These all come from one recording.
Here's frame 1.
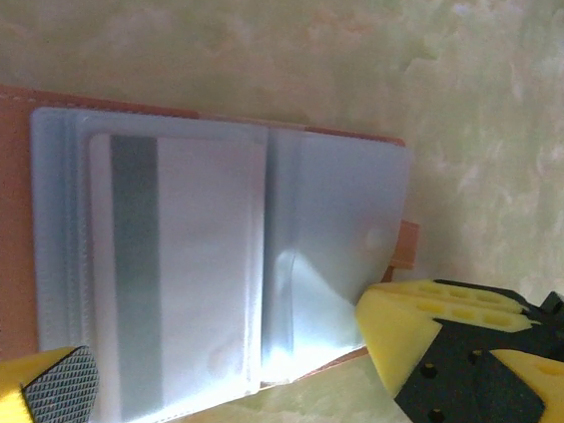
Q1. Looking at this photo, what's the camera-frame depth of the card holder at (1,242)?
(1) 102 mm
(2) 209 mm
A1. (1)

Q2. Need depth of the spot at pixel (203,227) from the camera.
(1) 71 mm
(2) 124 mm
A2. (2)

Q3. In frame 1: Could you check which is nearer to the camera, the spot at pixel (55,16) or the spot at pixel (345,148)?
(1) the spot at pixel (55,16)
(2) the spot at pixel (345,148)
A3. (1)

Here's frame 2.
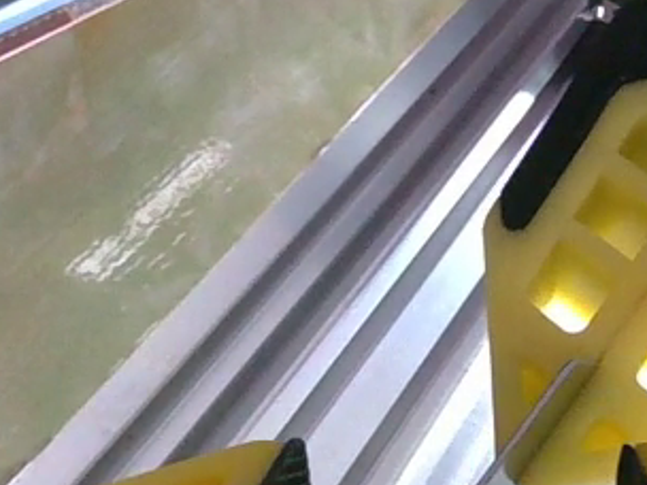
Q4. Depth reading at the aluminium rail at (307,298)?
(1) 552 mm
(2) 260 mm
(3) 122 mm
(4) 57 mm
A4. (2)

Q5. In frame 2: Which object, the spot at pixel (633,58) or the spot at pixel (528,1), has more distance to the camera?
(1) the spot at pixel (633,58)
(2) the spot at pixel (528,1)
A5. (2)

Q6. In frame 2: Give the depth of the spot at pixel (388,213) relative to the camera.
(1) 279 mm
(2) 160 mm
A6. (1)

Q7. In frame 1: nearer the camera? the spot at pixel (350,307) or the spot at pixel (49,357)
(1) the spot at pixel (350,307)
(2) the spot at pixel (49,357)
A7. (2)

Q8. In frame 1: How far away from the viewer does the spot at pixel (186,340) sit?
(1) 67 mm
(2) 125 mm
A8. (2)

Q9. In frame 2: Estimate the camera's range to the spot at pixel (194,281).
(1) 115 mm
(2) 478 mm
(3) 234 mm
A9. (3)

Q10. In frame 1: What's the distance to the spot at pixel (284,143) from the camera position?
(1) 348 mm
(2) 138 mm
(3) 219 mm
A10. (2)

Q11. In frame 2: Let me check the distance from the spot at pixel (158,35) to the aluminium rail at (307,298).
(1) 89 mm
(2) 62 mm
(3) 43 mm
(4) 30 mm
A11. (1)

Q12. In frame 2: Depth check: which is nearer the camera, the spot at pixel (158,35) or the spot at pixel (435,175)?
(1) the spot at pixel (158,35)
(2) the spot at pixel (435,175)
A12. (1)

